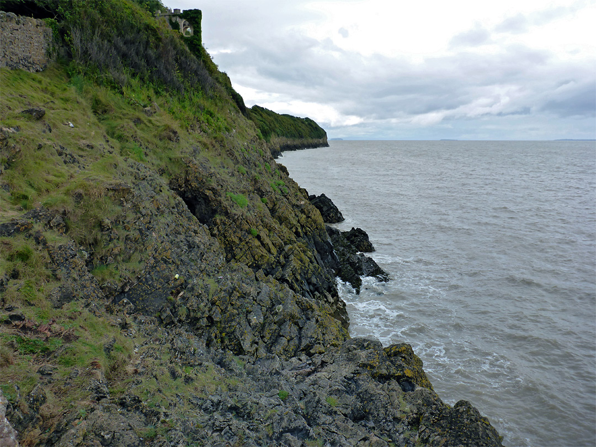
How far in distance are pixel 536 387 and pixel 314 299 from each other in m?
8.04

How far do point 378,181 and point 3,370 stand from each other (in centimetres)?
5155

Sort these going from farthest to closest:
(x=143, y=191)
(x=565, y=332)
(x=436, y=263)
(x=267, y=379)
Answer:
(x=436, y=263) → (x=565, y=332) → (x=143, y=191) → (x=267, y=379)

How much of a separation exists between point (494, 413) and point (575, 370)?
455cm

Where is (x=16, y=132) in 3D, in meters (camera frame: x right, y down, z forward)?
(-6.92, -2.23, 7.90)

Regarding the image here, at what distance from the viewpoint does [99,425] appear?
4.39m

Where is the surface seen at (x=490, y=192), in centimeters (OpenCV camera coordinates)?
(2542, -405, 4253)

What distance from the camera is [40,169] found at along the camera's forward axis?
7738 millimetres

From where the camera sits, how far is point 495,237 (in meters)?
24.9

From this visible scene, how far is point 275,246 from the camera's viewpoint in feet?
40.8

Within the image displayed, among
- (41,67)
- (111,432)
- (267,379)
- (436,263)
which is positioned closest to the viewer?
(111,432)

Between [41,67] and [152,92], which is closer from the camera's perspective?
[41,67]

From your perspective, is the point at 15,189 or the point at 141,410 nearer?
the point at 141,410

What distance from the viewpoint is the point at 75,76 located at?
11.5 m

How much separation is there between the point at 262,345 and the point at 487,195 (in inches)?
1626

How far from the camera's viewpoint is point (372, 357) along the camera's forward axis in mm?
7770

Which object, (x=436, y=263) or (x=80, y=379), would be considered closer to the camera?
(x=80, y=379)

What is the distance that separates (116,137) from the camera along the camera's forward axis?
10625mm

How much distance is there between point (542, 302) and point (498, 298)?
204cm

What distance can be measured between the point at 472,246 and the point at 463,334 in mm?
11303

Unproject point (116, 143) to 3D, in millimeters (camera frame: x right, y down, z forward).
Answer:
(-5813, -2567, 10289)

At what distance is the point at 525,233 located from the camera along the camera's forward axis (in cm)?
2572

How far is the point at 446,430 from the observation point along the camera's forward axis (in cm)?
609
